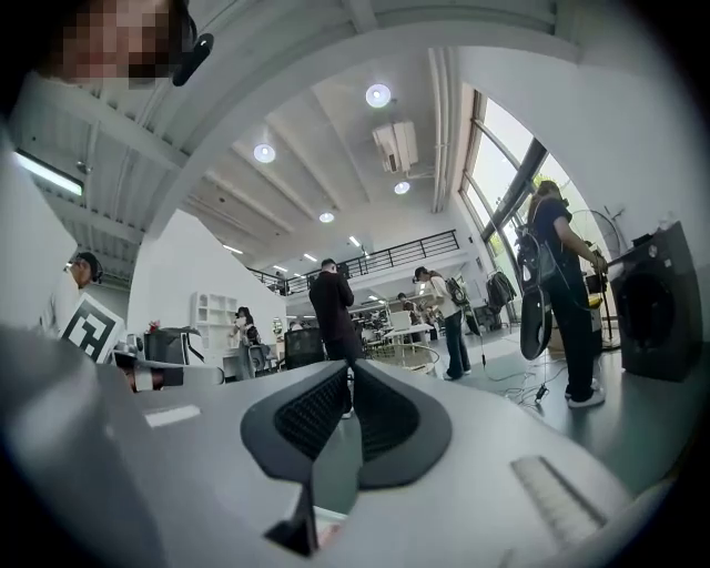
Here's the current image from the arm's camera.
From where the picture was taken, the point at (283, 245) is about 8.0 metres away.
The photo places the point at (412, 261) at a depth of 5.6 metres.
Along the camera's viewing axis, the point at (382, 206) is 6.6 metres out.
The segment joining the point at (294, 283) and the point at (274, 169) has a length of 5.1 metres.
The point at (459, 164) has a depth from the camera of 3.5 metres.
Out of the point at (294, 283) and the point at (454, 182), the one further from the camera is the point at (294, 283).
